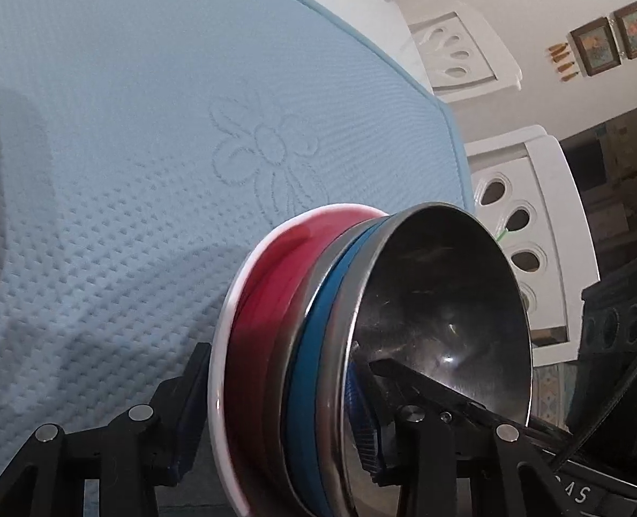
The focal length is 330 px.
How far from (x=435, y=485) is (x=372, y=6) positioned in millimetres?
677

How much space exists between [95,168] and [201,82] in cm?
9.0

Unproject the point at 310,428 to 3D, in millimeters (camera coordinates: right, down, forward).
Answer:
(-1, 41, 71)

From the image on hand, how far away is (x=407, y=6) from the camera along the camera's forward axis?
73.7 cm

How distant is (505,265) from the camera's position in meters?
0.129

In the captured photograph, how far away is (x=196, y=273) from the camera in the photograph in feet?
0.468

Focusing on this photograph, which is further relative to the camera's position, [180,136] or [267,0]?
[267,0]

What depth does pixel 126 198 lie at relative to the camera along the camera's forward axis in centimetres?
12.8

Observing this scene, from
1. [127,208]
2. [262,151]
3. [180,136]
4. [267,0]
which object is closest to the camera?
[127,208]

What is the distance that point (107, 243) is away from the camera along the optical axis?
0.118 metres

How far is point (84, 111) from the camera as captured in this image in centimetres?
12.0

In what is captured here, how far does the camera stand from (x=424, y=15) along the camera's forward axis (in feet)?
2.278

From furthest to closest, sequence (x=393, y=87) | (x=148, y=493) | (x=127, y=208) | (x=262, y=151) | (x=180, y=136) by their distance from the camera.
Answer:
(x=393, y=87)
(x=262, y=151)
(x=180, y=136)
(x=127, y=208)
(x=148, y=493)

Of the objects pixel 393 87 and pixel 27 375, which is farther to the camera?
pixel 393 87

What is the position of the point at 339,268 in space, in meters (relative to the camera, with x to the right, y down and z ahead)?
(0.006, 0.003, 0.093)

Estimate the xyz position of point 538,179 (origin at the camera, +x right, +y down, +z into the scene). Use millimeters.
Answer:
(348, -122, 420)

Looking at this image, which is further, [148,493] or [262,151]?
[262,151]

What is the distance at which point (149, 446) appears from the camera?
60mm

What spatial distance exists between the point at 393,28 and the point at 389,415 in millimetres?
648

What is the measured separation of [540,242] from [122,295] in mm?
507

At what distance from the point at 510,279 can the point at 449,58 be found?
2.330ft

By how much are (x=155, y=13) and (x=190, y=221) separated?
0.162 metres

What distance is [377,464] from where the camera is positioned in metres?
0.064
